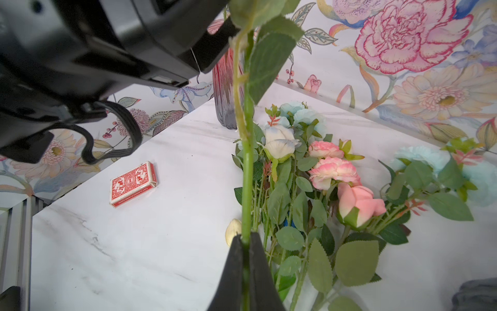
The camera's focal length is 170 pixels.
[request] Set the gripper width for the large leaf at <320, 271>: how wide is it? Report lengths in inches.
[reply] 1.2 inches
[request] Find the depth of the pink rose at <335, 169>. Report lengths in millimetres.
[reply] 268 millimetres
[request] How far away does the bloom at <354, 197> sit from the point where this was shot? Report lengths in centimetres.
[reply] 25.0 centimetres
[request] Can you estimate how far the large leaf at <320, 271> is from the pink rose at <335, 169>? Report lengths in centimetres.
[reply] 13.4 centimetres
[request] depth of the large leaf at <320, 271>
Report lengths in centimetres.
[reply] 22.6 centimetres
